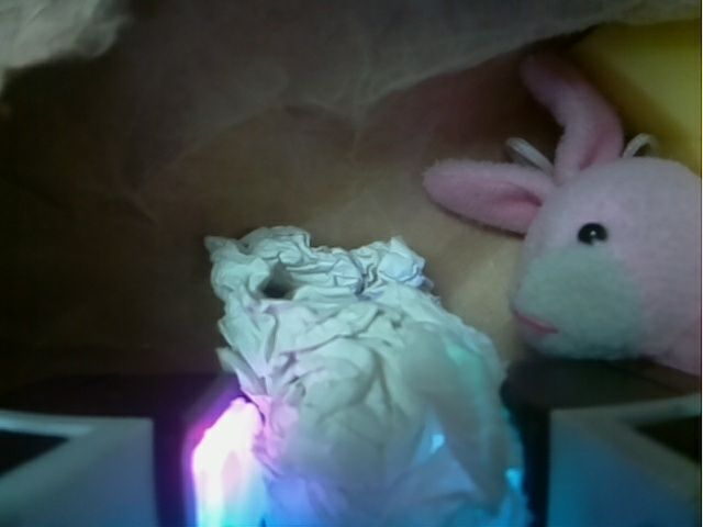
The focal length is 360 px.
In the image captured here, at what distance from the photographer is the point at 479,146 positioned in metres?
0.076

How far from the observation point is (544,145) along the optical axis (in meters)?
0.077

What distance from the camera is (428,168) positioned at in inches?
3.03
